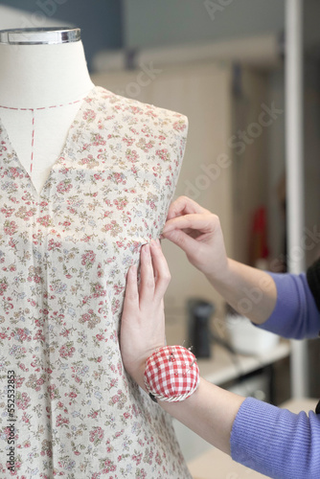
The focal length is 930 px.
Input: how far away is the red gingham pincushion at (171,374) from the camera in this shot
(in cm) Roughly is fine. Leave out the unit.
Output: 105
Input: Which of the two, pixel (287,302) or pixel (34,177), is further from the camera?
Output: pixel (287,302)
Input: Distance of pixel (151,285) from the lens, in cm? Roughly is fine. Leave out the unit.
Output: 110
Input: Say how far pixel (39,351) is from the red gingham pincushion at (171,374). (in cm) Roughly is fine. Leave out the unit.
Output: 16
